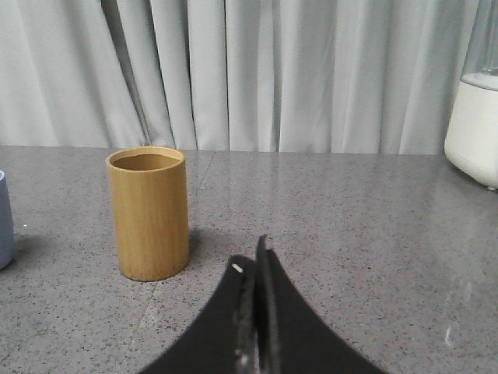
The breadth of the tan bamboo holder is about 7.9 cm.
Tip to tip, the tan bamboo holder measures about 15.2 cm.
